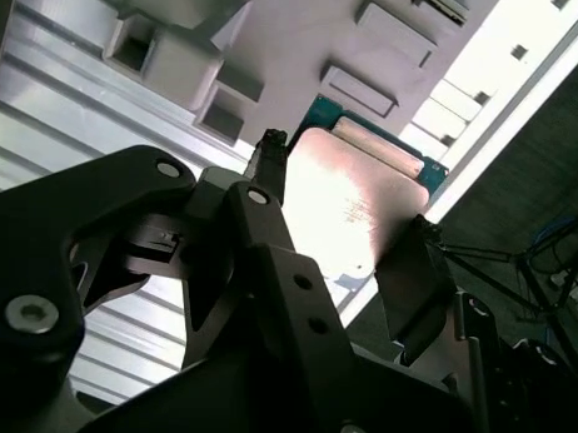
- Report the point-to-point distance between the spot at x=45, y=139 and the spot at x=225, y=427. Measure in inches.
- 15.8 inches
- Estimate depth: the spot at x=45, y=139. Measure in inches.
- 16.1 inches
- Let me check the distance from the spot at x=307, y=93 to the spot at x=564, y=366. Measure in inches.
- 11.6 inches
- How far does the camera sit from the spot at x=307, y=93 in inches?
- 14.5 inches
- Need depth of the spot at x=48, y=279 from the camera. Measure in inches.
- 2.7 inches
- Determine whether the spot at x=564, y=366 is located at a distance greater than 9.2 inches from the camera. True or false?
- false
